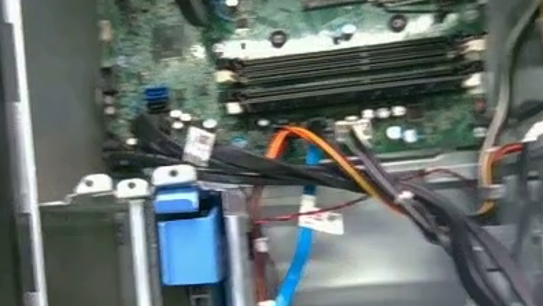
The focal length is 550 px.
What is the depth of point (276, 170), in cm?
29.3
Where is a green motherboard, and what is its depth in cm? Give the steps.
Pixel: (259, 11)
Opposite edges: (100, 23), (483, 23)
Apparent size = 483 - 100 = 383 px
Actual size ≈ 24.6 cm
Distance = focal length * actual size / apparent size = 550 * 24.6 / 383 = 35.3 cm
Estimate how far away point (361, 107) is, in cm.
34.0
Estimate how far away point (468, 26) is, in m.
0.332
